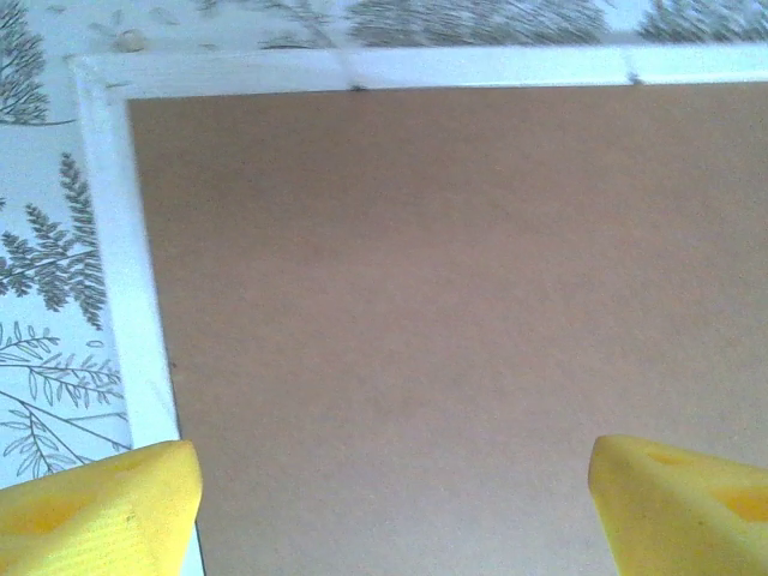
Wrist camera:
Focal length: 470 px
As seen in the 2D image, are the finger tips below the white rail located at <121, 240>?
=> yes
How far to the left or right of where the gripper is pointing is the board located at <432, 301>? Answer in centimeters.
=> right by 1.6
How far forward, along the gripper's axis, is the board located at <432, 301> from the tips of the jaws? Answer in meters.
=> 0.106
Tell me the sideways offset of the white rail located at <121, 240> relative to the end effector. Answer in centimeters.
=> left by 9.8
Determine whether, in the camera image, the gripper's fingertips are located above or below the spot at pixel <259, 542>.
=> above
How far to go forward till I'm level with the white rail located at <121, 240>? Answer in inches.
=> 3.5
